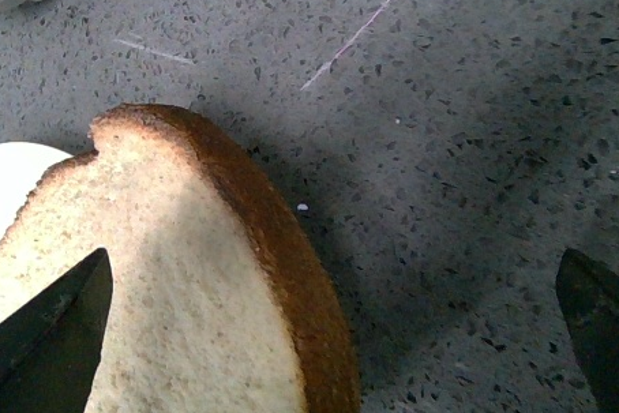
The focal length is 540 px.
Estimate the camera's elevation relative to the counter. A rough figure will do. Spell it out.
Twelve centimetres.
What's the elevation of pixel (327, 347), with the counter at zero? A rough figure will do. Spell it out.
Four centimetres.
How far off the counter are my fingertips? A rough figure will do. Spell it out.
Three centimetres.
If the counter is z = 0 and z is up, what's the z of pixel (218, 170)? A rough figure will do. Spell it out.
Four centimetres.
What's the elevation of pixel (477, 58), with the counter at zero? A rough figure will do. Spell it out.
Zero centimetres.
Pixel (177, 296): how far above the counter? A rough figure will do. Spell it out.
Four centimetres.
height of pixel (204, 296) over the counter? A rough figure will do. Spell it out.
Four centimetres.
